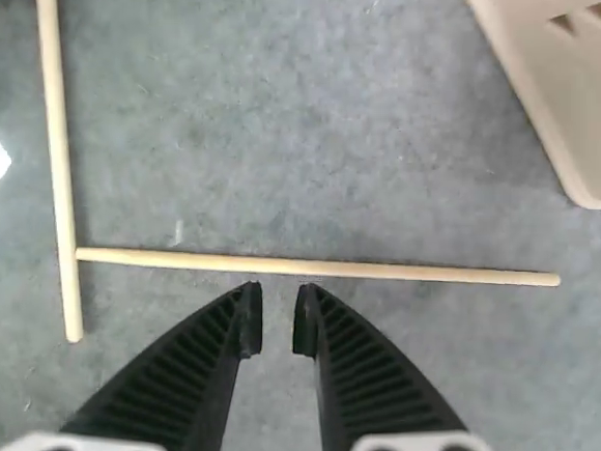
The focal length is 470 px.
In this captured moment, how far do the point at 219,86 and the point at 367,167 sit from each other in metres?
0.062

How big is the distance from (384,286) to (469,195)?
50 mm

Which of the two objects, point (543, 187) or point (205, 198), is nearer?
point (205, 198)

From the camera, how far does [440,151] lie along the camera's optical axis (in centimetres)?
18.3

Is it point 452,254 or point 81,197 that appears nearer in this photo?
point 81,197

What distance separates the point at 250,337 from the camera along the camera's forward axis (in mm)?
118

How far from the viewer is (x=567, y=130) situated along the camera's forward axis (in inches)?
6.74

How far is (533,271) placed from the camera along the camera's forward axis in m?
0.200

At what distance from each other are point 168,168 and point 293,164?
45 millimetres

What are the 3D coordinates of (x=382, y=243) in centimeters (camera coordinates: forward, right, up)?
(18.6, 3.3, -0.7)

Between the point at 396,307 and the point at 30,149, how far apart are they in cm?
14.7

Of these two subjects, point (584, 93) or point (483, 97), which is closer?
point (584, 93)

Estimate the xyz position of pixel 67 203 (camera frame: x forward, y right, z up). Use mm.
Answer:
(163, -81, 8)

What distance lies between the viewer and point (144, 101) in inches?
6.37

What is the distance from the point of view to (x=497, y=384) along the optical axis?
207mm

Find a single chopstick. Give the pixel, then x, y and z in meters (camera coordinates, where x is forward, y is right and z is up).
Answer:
(321, 269), at (0.183, 0.008, -0.017)

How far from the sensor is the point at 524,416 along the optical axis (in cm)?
21.3

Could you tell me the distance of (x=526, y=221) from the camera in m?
0.195
